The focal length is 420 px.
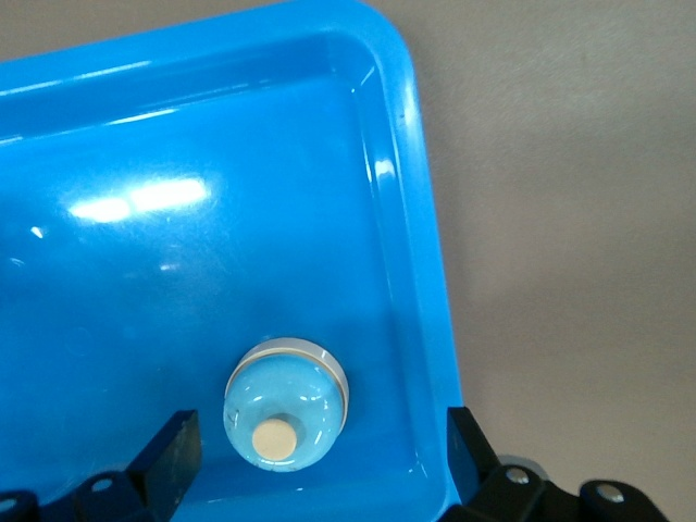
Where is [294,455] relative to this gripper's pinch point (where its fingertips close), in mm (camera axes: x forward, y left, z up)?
(33, 16, -31)

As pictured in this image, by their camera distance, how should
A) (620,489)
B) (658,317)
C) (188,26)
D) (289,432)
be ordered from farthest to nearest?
(658,317) > (289,432) > (188,26) > (620,489)

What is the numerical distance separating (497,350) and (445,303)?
0.06 m

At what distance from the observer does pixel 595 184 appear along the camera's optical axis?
20.8cm

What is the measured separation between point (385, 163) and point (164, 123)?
111mm

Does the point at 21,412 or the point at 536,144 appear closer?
the point at 536,144

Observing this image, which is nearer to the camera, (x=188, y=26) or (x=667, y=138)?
(x=188, y=26)

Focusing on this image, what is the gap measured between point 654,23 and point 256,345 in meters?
0.25

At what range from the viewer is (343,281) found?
0.22 metres

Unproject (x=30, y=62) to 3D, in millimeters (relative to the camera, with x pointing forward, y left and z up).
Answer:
(172, 132, 83)

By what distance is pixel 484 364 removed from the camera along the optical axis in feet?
0.74

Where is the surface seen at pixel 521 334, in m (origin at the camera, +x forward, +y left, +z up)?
(0.223, -0.091, -0.038)

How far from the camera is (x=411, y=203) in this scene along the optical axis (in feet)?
0.59

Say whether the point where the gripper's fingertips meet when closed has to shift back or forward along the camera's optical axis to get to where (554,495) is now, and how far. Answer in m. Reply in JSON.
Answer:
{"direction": "back", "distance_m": 0.062}

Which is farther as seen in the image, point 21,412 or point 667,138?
point 21,412

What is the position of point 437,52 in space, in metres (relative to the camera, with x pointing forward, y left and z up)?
(0.199, -0.041, 0.100)

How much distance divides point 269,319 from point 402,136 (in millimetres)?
116

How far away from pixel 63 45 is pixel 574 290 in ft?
0.93

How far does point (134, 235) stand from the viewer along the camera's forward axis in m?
0.22

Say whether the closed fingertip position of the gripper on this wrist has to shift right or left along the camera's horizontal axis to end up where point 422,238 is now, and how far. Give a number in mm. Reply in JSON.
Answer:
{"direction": "right", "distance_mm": 42}

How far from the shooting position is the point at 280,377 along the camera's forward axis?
20.1cm

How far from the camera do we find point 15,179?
21.3 cm

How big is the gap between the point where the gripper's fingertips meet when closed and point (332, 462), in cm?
9.3

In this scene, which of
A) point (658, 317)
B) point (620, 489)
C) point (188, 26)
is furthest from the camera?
point (658, 317)

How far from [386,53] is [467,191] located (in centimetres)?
7.7

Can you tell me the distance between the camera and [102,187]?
0.699ft

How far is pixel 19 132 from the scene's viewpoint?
20.5 centimetres
